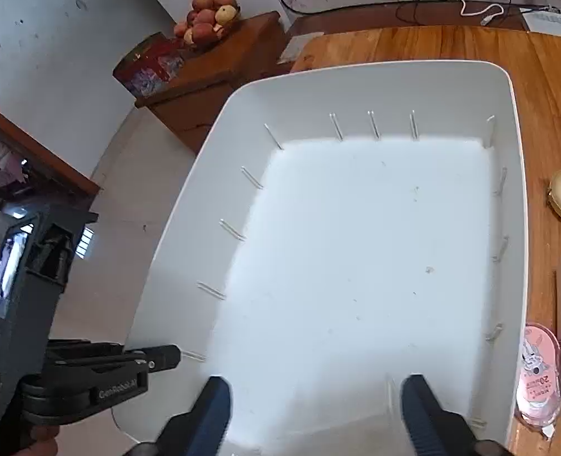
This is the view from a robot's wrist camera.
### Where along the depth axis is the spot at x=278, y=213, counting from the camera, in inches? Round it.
13 in from the camera.

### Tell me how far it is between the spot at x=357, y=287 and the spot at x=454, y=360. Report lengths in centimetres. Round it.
It comes to 9 cm.

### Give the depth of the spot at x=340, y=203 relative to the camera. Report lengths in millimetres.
The depth is 306 mm.

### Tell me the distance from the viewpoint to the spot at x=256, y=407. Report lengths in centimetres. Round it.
It's about 24 cm away.

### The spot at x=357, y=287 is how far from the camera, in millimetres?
About 259 mm from the camera.

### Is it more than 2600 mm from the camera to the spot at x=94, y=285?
No

